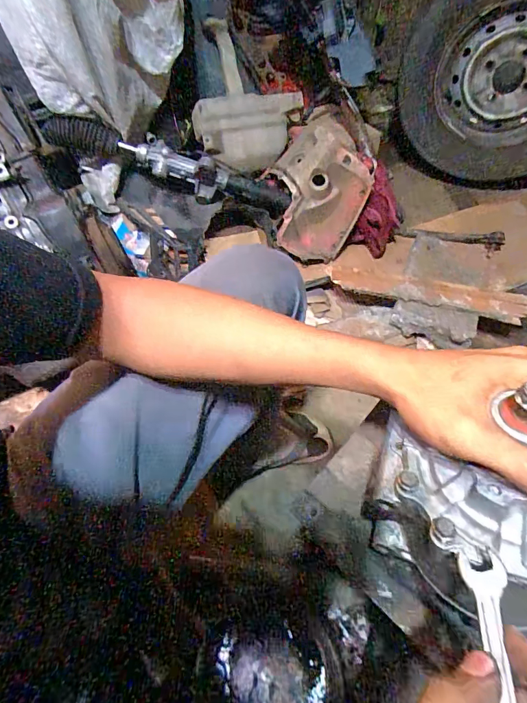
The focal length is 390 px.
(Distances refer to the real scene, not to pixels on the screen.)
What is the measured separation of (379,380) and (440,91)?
1124 mm

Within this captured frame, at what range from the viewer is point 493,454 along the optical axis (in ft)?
0.746

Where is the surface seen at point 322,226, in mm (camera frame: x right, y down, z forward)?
(151, -339, 992)

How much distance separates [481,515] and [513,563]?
2.4 cm

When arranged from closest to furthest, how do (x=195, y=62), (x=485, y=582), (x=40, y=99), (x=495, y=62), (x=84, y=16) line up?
(x=485, y=582), (x=84, y=16), (x=40, y=99), (x=195, y=62), (x=495, y=62)

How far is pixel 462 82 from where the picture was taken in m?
0.985

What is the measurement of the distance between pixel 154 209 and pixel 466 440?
970 mm

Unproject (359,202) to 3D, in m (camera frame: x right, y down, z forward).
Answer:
(0.237, -0.381, 0.941)

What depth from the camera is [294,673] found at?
2.146 feet

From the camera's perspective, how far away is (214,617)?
2.225 ft

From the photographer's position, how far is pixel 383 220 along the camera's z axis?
95.5cm

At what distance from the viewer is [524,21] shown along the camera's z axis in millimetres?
850

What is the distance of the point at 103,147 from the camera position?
0.867 metres

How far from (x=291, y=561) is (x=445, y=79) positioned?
119.6 cm

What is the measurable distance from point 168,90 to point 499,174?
0.969 m

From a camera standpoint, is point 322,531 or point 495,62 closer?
point 322,531

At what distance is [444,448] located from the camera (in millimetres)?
247

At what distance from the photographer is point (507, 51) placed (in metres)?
0.910

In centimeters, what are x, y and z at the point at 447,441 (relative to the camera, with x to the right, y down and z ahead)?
(10.6, 4.9, 24.5)

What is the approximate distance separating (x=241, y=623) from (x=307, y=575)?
4.91 inches

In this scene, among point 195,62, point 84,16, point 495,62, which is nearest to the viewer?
point 84,16

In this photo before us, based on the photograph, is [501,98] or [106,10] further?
[501,98]

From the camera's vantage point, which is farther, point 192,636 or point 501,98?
point 501,98
